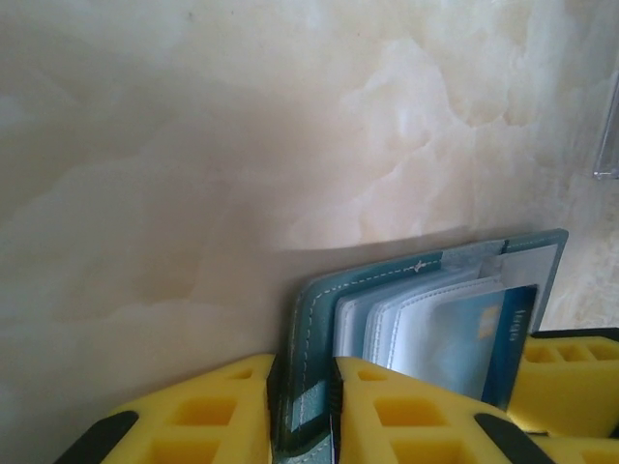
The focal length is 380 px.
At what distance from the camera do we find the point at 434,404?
67 millimetres

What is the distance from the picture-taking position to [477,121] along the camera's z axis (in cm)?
12.1

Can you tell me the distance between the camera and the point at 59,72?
2.08 inches

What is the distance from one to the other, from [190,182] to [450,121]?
81 mm

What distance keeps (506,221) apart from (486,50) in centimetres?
7.0

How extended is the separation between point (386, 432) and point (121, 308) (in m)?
0.05

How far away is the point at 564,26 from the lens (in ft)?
0.46

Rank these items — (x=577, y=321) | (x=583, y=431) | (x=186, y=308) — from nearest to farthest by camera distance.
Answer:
(x=186, y=308) → (x=583, y=431) → (x=577, y=321)

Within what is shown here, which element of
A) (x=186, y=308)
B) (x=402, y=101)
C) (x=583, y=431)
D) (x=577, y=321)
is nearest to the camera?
(x=186, y=308)

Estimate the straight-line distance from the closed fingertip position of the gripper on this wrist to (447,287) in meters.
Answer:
0.05

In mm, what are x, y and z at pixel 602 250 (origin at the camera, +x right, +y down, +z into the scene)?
(206, 11, 259)

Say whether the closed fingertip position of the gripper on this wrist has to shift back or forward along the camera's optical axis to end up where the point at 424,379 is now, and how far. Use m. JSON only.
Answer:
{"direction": "forward", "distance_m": 0.017}

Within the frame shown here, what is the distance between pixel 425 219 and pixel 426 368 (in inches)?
1.74

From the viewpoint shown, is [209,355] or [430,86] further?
[430,86]

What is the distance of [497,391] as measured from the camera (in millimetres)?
136

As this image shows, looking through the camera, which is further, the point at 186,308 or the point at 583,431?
the point at 583,431

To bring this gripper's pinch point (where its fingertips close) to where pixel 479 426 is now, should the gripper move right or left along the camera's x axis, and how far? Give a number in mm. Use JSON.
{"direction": "right", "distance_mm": 27}

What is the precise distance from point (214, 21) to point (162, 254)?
41 mm

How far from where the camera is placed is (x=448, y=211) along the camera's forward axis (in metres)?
0.12

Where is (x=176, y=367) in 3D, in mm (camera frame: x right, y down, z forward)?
(-26, 27, 77)

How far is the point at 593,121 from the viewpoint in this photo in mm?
185

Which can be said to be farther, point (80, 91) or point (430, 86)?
point (430, 86)

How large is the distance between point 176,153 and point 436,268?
0.09 m

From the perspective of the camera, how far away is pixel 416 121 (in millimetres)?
103

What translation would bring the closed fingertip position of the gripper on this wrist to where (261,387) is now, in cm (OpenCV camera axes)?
(-0.9, -0.5, -2.1)

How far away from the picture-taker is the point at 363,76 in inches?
3.43

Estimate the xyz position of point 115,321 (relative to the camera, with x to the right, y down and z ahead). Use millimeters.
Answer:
(-33, 15, 67)
